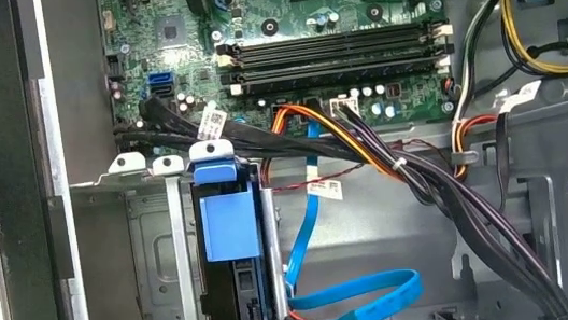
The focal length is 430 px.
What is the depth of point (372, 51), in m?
0.299
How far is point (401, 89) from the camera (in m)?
0.303
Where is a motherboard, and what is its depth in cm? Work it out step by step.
Position in the image: (246, 27)
Edge pixels: (103, 35), (450, 35)
Size in pixels = 450 - 103 = 347 px
True size ≈ 24.3 cm
Depth = focal length × true size / size in pixels = 430 × 24.3 / 347 = 30.1 cm
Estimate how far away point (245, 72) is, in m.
0.301
